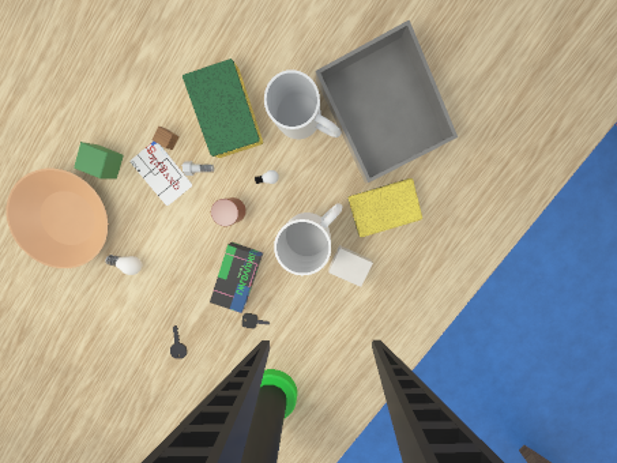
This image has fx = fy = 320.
<question>How far the fingers are from pixel x=234, y=210? Reply in plain English.</question>
<answer>Estimated at 0.347 metres.</answer>
<question>What's the approach distance from the fingertips to the sponge at x=386, y=207? Reply in plain English.</question>
<answer>Roughly 0.339 metres.</answer>
<question>depth of the mug at x=296, y=105
Reply in plain English.</question>
<answer>0.478 metres or so.</answer>
<question>In the wrist camera image, what side-to-side and up-down translation aligns the tool tip with the mug at x=296, y=105? Reply in plain English.</question>
<answer>Just 0.036 metres to the left and 0.195 metres up.</answer>
<question>From the wrist cam's point of view, where is the cylinder relative to the gripper's aim, horizontally and vertically? Reply in plain English.</question>
<answer>Correction is 0.133 metres to the left and 0.042 metres up.</answer>
<question>With 0.2 metres more along my pointing direction, would I still be short of the box at x=236, y=277? Write 1 for yes and 0 for no.</question>
<answer>1</answer>
<question>If I want the fingers aimed exactly at the bulb at x=267, y=177, how do I shift them without going forward? Reply in plain English.</question>
<answer>0.079 metres to the left and 0.090 metres up should do it.</answer>
<question>Distance between end-effector fingertips and the tray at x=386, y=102? Reply in plain English.</question>
<answer>I'd put it at 0.422 metres.</answer>
